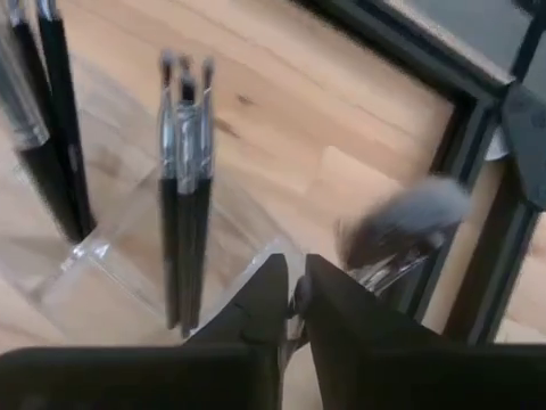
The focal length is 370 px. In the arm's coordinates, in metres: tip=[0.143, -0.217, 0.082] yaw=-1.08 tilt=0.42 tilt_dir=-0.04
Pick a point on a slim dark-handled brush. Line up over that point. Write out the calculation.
Slim dark-handled brush: at (58, 55)
Going straight down, the gripper lands at: (240, 239)
Offset right in the picture ≈ -0.069 m
Offset up in the picture ≈ 0.063 m
Picture right, in the arm's axes = (cos(yaw), sin(yaw)) = (cos(-1.08), sin(-1.08)) = (0.471, -0.882)
Picture up, in the arm's axes = (-sin(yaw), cos(yaw)) = (0.882, 0.471)
Move = offset right × picture right + offset up × picture up = -0.069 × (0.471, -0.882) + 0.063 × (0.882, 0.471) = (0.023, 0.091) m
Goal = tip + move = (0.143, -0.217) + (0.023, 0.091) = (0.166, -0.126) m
Distance to move = √(0.023² + 0.091²) = 0.094 m
Lined up to begin with (within 0.02 m)? 0.094 ≥ 0.02, so no
